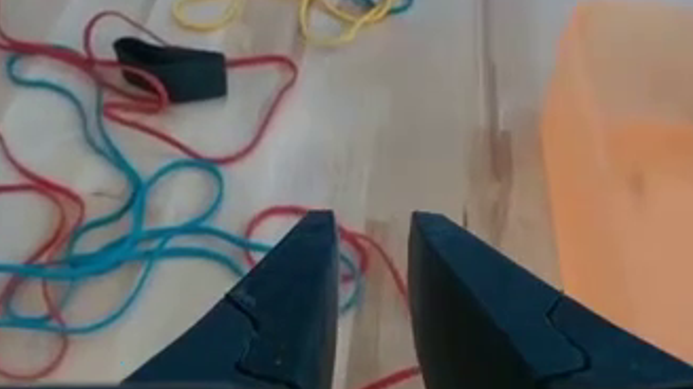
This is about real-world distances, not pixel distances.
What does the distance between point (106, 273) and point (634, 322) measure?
21.8 centimetres

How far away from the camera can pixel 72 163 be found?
309mm

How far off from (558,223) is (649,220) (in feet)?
0.143

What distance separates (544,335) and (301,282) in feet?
0.087

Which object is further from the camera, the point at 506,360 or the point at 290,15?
the point at 290,15

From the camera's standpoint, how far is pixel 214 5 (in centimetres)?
37.5

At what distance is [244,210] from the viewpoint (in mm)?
306

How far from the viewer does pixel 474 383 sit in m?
0.081

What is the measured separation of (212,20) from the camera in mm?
369

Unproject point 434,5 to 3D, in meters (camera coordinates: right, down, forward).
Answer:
(0.051, -0.110, 0.395)

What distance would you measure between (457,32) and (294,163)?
130 millimetres

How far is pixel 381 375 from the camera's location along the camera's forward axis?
273mm

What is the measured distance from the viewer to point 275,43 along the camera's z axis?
0.365m

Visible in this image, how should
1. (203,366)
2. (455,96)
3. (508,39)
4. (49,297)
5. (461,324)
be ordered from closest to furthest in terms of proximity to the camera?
(203,366), (461,324), (49,297), (455,96), (508,39)

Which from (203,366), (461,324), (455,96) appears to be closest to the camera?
(203,366)

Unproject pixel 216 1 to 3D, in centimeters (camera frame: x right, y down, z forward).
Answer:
(-7.3, -10.9, 37.8)

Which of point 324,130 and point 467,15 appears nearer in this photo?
point 324,130

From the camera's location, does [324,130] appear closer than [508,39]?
Yes

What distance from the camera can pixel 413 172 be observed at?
32.8 cm

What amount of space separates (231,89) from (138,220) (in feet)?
0.282

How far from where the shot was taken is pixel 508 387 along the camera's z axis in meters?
0.072

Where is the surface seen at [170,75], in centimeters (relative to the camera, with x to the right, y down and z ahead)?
(-8.4, -5.7, 32.1)

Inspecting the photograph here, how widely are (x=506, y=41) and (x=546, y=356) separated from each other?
341 mm
